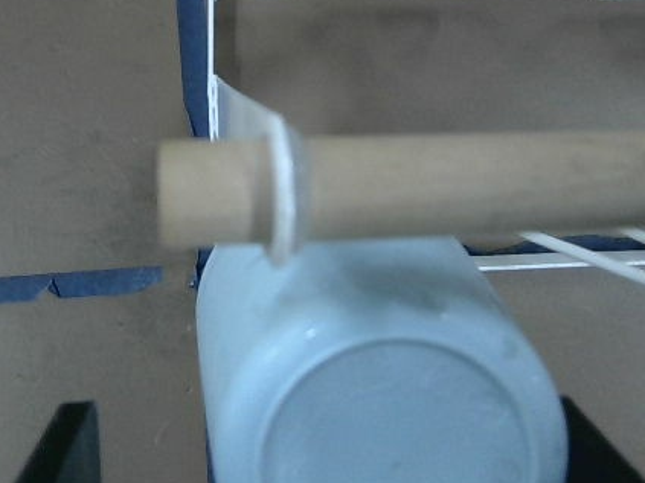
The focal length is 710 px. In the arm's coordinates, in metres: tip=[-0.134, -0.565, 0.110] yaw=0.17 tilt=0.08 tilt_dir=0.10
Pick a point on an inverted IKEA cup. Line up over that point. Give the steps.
Inverted IKEA cup: at (386, 403)
Going straight down, the gripper lands at: (267, 285)
Gap right in the image ≈ 0.003 m
Gap up in the image ≈ 0.029 m, after correcting for the viewing angle (in raw pixels, the point is below the landing spot)
Image right, in the arm's axes = (cos(yaw), sin(yaw)) = (cos(0.17), sin(0.17)) = (0.986, 0.169)
Image up, in the arm's axes = (-sin(yaw), cos(yaw)) = (-0.169, 0.986)
Move = gap right × image right + gap up × image up = 0.003 × (0.986, 0.169) + 0.029 × (-0.169, 0.986) = (-0.002, 0.029) m
Target = tip + move = (-0.134, -0.565) + (-0.002, 0.029) = (-0.136, -0.536) m
Distance to move = √((-0.002)² + 0.029²) = 0.029 m
Lined up before the move (within 0.02 m)? 0.029 ≥ 0.02, so no
